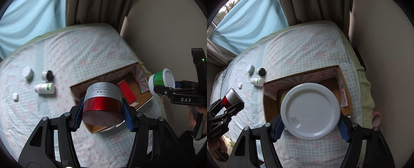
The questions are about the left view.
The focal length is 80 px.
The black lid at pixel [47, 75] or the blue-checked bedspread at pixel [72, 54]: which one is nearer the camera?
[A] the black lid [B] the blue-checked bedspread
A

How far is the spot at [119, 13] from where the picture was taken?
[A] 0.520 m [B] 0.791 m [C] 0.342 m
A

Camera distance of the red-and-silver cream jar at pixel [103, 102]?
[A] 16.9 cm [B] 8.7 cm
B

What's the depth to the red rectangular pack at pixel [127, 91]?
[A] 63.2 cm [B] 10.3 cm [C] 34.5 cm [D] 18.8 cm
C

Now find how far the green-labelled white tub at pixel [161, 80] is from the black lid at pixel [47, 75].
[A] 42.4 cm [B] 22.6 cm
A

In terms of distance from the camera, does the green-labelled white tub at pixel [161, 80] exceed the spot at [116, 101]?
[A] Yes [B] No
A

